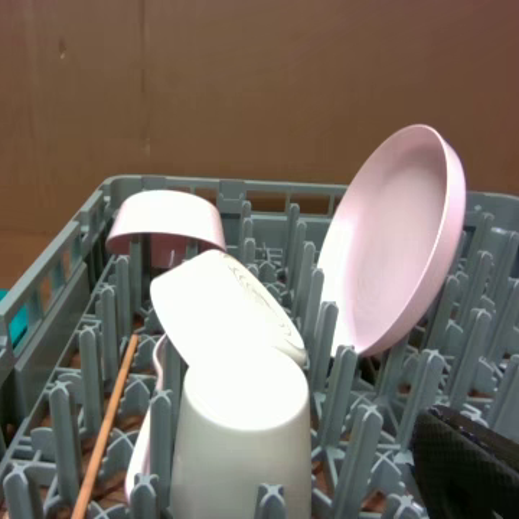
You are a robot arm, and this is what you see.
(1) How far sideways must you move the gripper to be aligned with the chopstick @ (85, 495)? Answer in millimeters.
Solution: left 59 millimeters
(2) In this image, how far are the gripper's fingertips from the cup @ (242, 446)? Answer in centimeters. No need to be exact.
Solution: 11 centimeters
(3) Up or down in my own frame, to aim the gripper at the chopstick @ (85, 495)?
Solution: down
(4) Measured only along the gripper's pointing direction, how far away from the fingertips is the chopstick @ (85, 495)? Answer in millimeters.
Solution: 108 millimeters
